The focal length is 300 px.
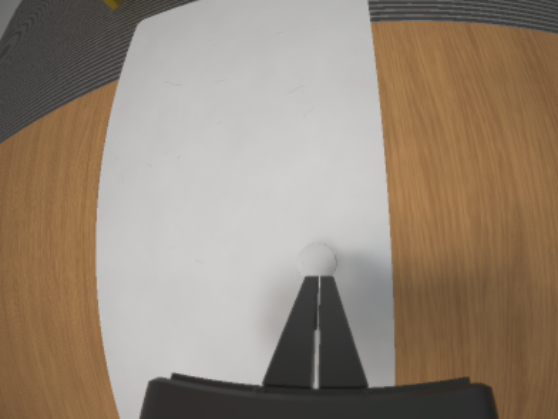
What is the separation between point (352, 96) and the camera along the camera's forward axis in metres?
0.167

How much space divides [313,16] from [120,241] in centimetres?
21.0

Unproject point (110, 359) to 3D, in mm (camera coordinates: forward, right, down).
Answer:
(190, -137, 113)

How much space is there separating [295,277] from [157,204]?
10.4 cm

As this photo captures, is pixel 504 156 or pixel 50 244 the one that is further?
pixel 50 244

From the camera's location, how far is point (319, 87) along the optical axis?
174 millimetres

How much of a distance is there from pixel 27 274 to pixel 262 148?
27.9 centimetres

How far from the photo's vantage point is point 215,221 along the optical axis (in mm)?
179

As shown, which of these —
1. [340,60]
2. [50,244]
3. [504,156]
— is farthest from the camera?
[50,244]

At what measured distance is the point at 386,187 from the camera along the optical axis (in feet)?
0.509

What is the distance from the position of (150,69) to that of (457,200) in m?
0.245

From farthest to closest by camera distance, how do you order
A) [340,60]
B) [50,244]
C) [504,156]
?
[50,244], [340,60], [504,156]

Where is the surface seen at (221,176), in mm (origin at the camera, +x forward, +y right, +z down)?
(182, -36, -20)

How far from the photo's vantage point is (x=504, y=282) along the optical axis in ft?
0.428

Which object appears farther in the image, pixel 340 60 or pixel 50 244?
pixel 50 244

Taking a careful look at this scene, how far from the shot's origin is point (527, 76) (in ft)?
0.456

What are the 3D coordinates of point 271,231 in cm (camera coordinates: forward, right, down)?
(16.9, -0.4, 1.2)

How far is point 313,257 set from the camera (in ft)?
0.520

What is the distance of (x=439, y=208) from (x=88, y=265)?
0.251 meters

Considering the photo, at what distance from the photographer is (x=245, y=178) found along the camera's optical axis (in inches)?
6.97

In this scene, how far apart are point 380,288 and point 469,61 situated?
157 millimetres

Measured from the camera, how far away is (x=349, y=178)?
0.529 feet
